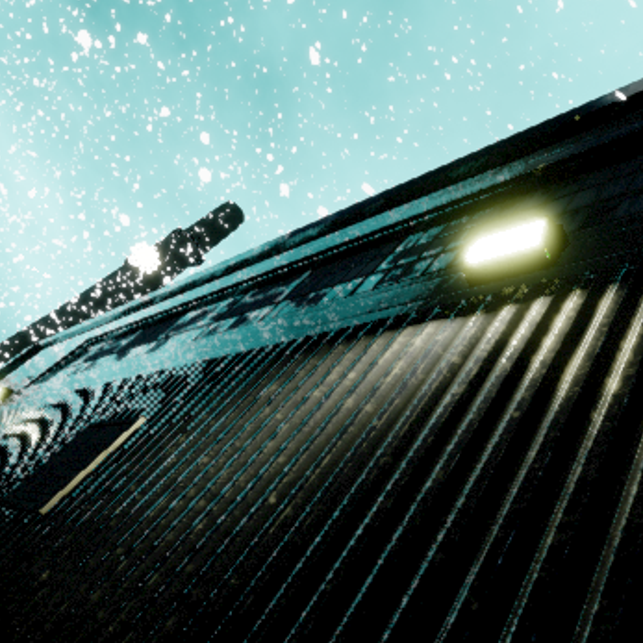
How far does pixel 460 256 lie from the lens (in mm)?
4407

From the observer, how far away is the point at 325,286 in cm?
570

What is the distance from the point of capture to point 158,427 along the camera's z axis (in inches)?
163

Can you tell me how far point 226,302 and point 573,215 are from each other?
4575mm

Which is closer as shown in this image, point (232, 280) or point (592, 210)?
point (592, 210)

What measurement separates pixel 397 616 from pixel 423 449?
756 mm

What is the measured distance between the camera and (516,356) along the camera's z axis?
248 cm

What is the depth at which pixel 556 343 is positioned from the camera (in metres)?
2.41

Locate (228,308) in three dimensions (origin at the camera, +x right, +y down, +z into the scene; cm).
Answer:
(-112, -13, 718)

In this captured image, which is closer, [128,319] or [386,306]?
[386,306]

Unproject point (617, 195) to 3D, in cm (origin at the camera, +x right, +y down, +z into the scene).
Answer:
(183, -76, 386)

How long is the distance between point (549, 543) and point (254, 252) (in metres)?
6.71

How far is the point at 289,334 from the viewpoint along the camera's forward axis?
442cm

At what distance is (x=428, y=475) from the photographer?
2063mm

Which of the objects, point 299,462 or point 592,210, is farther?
point 592,210

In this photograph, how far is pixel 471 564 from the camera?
5.26ft

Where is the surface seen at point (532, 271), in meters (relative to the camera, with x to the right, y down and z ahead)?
(1.08, -0.24, 3.14)

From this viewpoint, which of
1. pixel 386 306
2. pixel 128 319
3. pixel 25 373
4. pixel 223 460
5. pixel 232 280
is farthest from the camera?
pixel 25 373

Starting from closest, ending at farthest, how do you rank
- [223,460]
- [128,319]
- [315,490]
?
[315,490]
[223,460]
[128,319]

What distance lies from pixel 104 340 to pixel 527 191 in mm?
7825

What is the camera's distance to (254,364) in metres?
4.25

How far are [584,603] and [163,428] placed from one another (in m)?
3.22

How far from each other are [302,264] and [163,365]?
1.93 m
